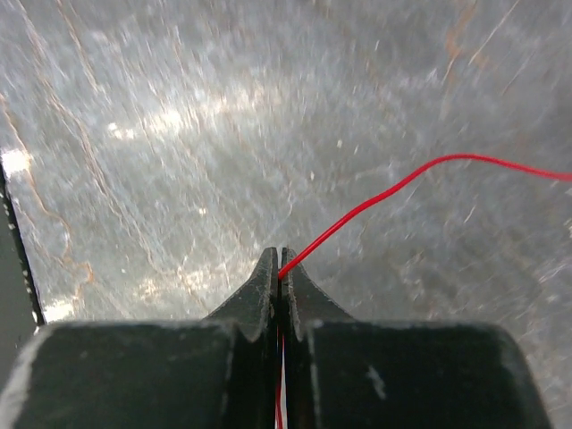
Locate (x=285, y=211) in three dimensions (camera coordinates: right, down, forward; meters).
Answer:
(0.001, -0.002, 0.222)

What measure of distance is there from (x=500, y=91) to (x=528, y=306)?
13.6 centimetres

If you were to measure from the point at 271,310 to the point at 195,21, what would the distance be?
0.656 ft

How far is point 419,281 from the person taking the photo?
22.2 cm

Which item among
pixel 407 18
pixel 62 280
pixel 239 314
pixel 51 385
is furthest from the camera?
pixel 62 280

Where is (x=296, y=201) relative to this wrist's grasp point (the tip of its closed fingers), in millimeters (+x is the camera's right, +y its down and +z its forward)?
(10, -27, 72)

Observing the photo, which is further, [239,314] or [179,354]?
[239,314]

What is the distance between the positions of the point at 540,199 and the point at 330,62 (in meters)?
0.156

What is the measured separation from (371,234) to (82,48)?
0.218 meters

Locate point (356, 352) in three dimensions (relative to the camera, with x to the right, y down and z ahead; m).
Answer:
(0.007, 0.013, 0.032)

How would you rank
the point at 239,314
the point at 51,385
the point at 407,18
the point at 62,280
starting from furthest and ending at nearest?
1. the point at 62,280
2. the point at 407,18
3. the point at 239,314
4. the point at 51,385

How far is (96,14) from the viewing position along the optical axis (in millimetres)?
217

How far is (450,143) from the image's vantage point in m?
0.215

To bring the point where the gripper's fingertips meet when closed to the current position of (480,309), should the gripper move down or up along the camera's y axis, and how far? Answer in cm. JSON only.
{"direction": "down", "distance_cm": 4.2}

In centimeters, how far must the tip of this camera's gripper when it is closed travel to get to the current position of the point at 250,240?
7.8

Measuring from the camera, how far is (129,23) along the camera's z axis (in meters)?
0.217

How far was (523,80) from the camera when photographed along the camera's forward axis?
0.210 meters

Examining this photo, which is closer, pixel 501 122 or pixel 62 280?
pixel 501 122

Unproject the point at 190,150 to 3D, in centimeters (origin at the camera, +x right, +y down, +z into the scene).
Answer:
(-5.9, -4.1, 22.2)

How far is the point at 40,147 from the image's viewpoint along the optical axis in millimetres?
226

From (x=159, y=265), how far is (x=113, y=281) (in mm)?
33

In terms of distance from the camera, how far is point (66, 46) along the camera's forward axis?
220 millimetres

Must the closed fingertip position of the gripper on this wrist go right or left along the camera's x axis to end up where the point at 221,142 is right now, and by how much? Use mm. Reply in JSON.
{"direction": "left", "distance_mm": 38}

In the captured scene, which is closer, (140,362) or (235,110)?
(140,362)

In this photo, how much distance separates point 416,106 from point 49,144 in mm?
235

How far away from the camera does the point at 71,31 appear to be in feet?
0.719

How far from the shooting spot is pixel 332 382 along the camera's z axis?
3.1 centimetres
